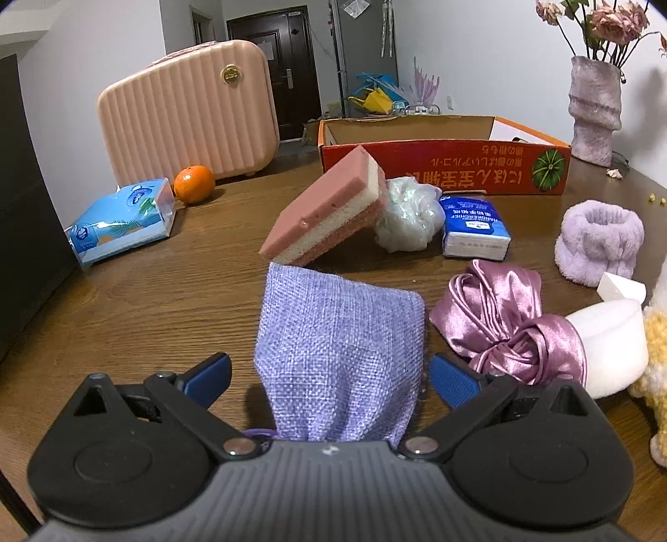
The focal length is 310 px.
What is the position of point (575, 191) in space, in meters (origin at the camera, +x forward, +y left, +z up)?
(0.343, -0.361, 0.130)

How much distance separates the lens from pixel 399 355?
5.30 inches

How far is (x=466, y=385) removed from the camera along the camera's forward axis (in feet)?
0.333

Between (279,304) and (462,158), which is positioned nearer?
(279,304)

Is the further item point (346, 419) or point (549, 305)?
point (549, 305)

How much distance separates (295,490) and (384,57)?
3206mm

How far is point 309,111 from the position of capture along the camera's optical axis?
4227 millimetres

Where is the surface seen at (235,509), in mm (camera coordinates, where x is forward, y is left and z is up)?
(40, 16, -38)

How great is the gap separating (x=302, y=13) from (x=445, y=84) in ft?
10.728

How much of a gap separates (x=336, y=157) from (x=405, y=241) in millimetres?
131

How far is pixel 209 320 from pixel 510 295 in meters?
0.197

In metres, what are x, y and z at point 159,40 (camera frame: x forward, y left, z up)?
(1.710, 1.429, 1.977)

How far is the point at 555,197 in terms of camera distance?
0.327m

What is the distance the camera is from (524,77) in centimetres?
86.6

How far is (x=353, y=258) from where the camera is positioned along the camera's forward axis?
0.257 metres

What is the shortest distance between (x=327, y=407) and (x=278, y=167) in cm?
48.1

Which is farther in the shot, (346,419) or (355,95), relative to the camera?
(355,95)

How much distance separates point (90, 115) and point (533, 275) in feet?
10.930

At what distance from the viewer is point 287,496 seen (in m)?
0.045

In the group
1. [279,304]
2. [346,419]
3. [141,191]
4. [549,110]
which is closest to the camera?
[346,419]

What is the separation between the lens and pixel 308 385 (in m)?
0.114

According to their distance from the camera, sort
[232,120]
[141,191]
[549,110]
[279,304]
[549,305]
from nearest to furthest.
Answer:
1. [279,304]
2. [549,305]
3. [141,191]
4. [232,120]
5. [549,110]

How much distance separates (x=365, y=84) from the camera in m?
2.419
